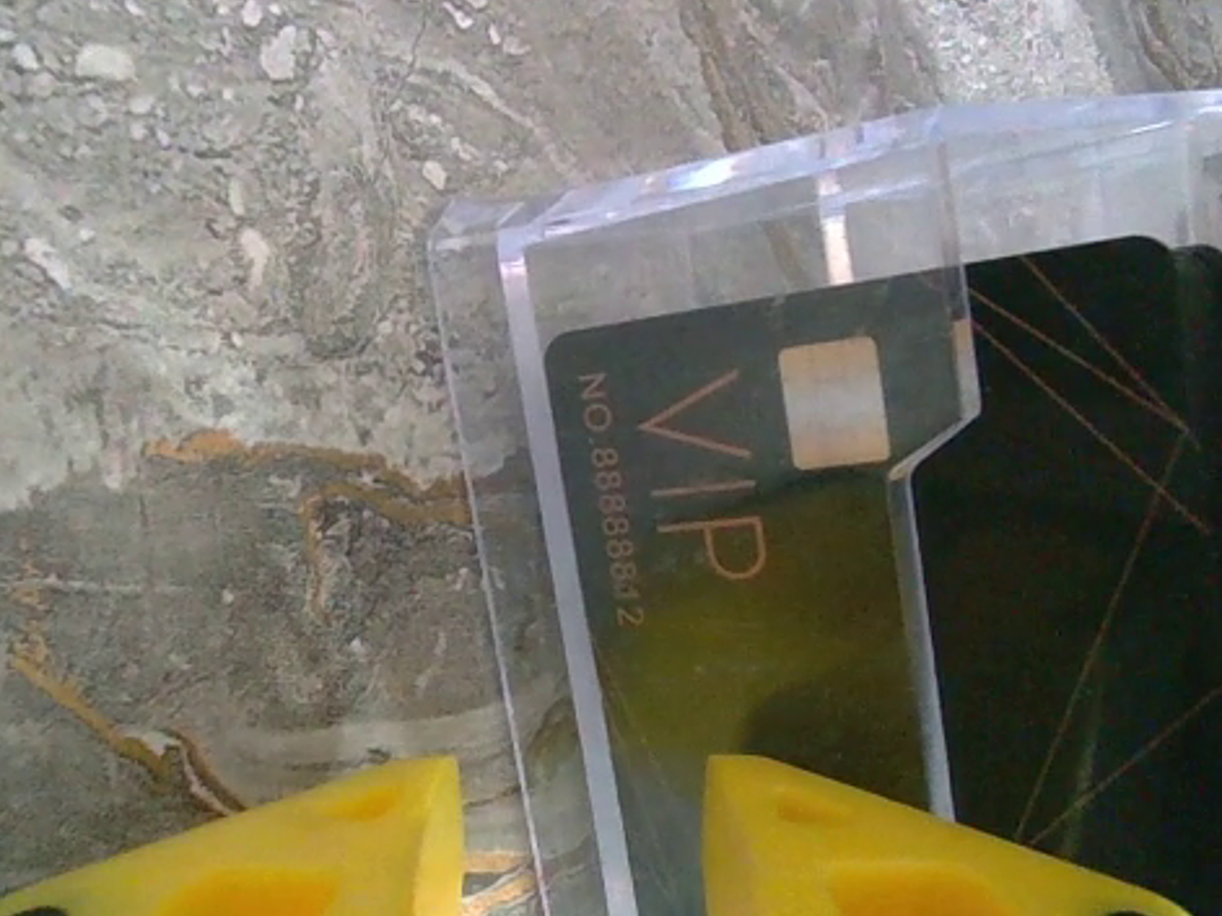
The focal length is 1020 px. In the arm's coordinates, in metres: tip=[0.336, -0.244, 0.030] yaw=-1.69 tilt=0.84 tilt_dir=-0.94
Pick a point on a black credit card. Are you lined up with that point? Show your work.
Black credit card: pixel (764, 585)
Going straight down, the gripper lands at: (489, 780)
Offset right in the image ~ 0.011 m
Offset up in the image ~ 0.020 m
Image right, in the arm's axes = (cos(yaw), sin(yaw)) = (cos(-1.69), sin(-1.69)) = (-0.119, -0.993)
Image up, in the arm's axes = (-sin(yaw), cos(yaw)) = (0.993, -0.119)
Move = offset right * image right + offset up * image up = 0.011 * (-0.119, -0.993) + 0.020 * (0.993, -0.119) = (0.019, -0.013) m
New position = tip + move = (0.336, -0.244) + (0.019, -0.013) = (0.355, -0.257) m
Distance to move = sqrt(0.019**2 + (-0.013)**2) = 0.023 m
Lined up (within 0.02 m)? 0.023 >= 0.02, so no
